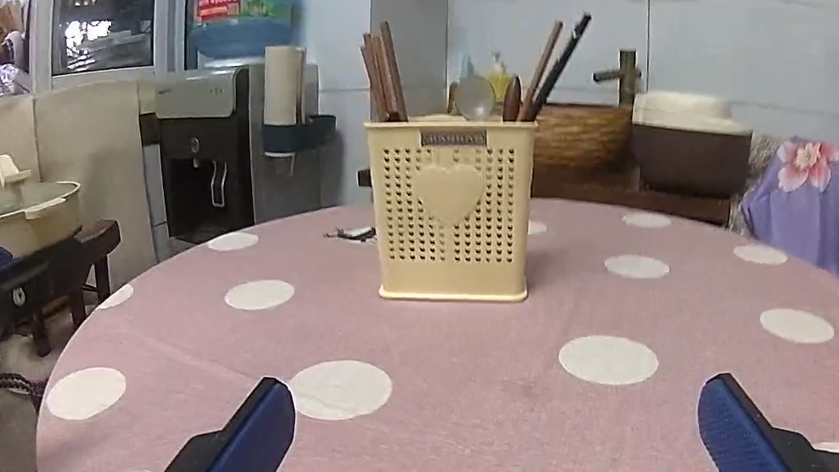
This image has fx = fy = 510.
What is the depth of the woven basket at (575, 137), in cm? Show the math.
True span ≈ 13.2 cm
Opposite edges: (581, 169), (583, 104)
Span in pixels = √((583 - 581)² + (169 - 104)²) = 65 px
Distance from the camera = focal length · true span / span in pixels = 510 · 13.2 / 65 = 103.6 cm
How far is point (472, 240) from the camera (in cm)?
43.1
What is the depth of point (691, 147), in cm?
83.9
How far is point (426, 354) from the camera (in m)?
0.35
